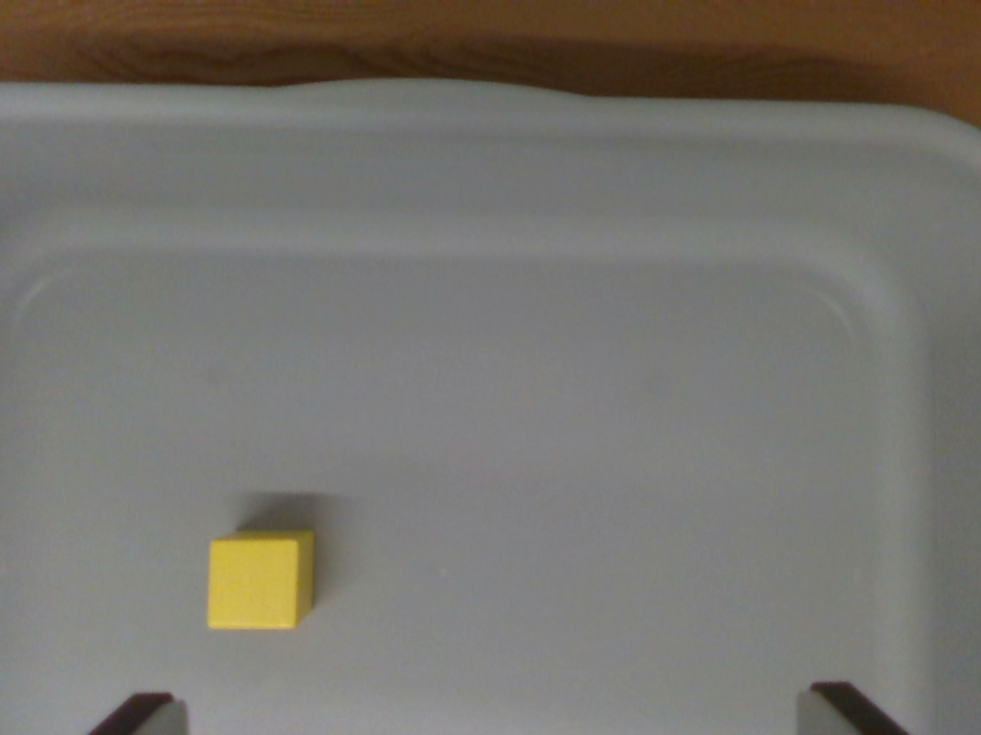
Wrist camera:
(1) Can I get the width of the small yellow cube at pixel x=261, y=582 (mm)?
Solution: About 54 millimeters, judging by the image.
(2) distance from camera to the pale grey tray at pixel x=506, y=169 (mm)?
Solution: Somewhere near 514 millimeters.
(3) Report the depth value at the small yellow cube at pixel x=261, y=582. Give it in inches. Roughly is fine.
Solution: Its depth is about 18 inches.
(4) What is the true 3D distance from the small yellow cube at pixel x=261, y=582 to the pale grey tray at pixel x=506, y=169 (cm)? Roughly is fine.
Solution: I'd say 25 centimeters.
